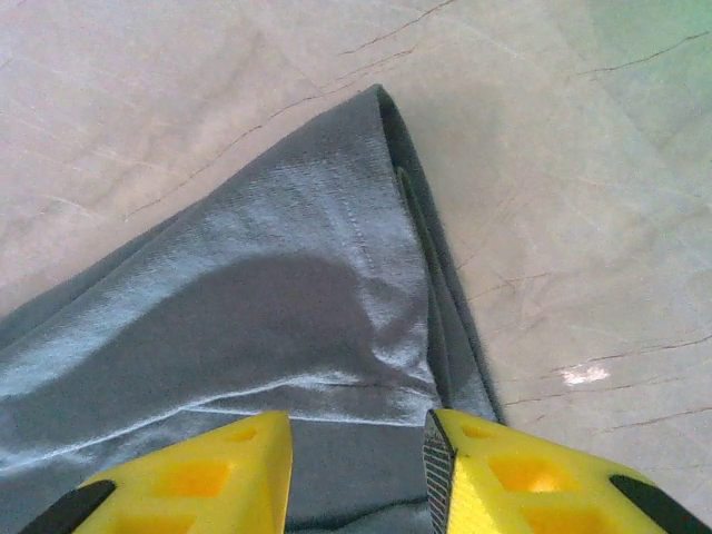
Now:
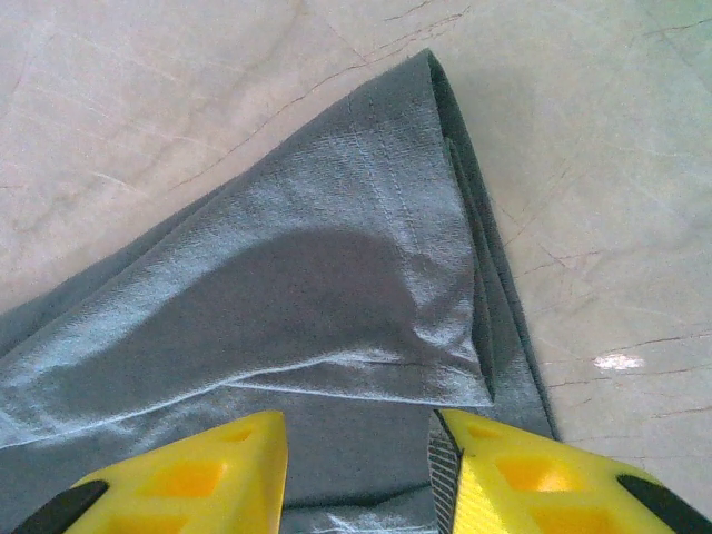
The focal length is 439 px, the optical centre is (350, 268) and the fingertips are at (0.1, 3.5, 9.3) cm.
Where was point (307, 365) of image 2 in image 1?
[268, 388]
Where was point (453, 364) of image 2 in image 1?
[410, 385]
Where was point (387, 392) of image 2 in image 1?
[348, 413]
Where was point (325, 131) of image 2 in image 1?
[279, 161]
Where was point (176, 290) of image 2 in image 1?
[134, 316]
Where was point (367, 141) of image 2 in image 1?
[320, 171]
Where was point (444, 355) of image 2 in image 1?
[402, 376]
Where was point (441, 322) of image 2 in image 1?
[398, 344]
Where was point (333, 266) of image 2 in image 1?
[292, 290]
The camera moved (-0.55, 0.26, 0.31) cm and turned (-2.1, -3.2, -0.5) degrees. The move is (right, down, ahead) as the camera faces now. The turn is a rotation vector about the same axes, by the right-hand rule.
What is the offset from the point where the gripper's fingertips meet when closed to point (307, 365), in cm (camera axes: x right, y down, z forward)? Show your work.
In image 1: (268, 388)
Lens distortion: small
Without the rotation = (268, 388) rotated by (2.1, 3.2, 0.5) degrees = (293, 369)
Shift in x = 293 - 307 = -14 px
Pixels from centre = 293 - 350 = -57 px
Depth = (focal length × move right - pixels from centre × move ahead) / shift = (439 × (-0.55) - (-57) × 0.31) / (-14) = (-241.45 - (-17.67)) / (-14) = -223.78 / (-14) = 16.0 cm
Right of the camera = (x - centre x) × depth / focal length = (307 - 350) × 16.0 / 439 = -1.6 cm
Down from the camera = (y - centre y) × depth / focal length = (365 - 268) × 16.0 / 439 = 3.5 cm
Offset = (right, down, depth) - fingertips = (-1.6, 3.5, 16.0) - (0.1, 3.5, 9.3) = (-1.7, 0.0, 6.7) cm
Is that point where the fingertips would close? no
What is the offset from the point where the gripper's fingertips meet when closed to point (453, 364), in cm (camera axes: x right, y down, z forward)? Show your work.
In image 1: (410, 385)
Lens distortion: small
Without the rotation = (410, 385) rotated by (2.1, 3.2, 0.5) degrees = (434, 370)
Shift in x = 434 - 453 = -19 px
Pixels from centre = 434 - 350 = 84 px
Depth = (focal length × move right - pixels from centre × move ahead) / shift = (439 × (-0.55) - 84 × 0.31) / (-19) = (-241.45 - 26.04) / (-19) = -267.49 / (-19) = 14.1 cm
Right of the camera = (x - centre x) × depth / focal length = (453 - 350) × 14.1 / 439 = 3.3 cm
Down from the camera = (y - centre y) × depth / focal length = (364 - 268) × 14.1 / 439 = 3.1 cm
Offset = (right, down, depth) - fingertips = (3.3, 3.1, 14.1) - (0.1, 3.5, 9.3) = (3.2, -0.4, 4.8) cm
Is that point where the fingertips would close? no
